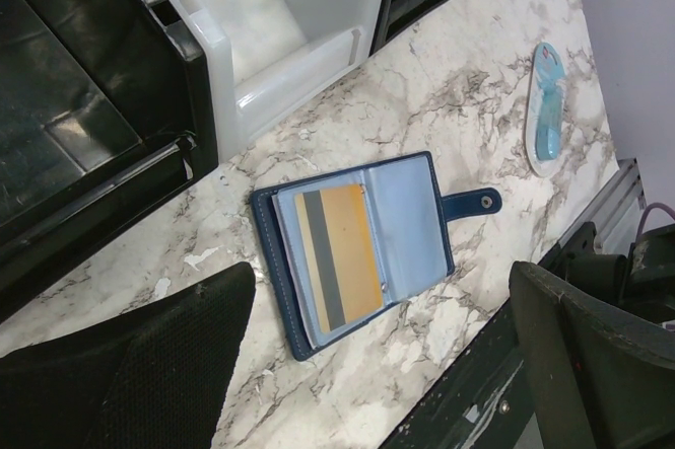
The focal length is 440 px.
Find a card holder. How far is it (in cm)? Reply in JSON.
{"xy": [409, 213], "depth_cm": 32.6}
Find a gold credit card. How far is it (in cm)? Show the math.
Pixel: (331, 208)
Opposite edges: (328, 189), (352, 320)
Size in the image = √((352 - 328)² + (320 - 189)²) = 133 px
True size ≈ 8.5 cm
Depth = focal length · true size / size in the image = 440 · 8.5 / 133 = 28.1 cm
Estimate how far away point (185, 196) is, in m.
0.222
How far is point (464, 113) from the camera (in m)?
0.397
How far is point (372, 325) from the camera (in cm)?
30.6
